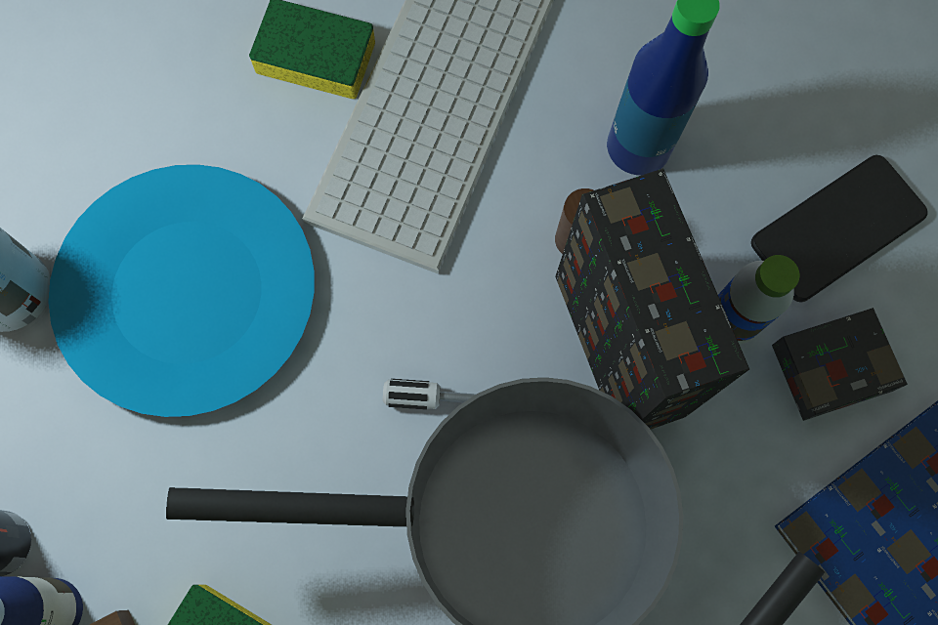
What is the true 3D distance from the spot at x=348, y=616 to the plate @ x=181, y=290? Measure in centimetres. Just the number.
Answer:
31.4
How far is the sponge @ x=313, y=48 from where the picture was taken? Measure in centimetres. Just the number.
Answer:
91.1
Checking: how far is the bottle @ x=759, y=295 from my camera right now? Measure in centimetres. Just the number.
Answer:
77.3
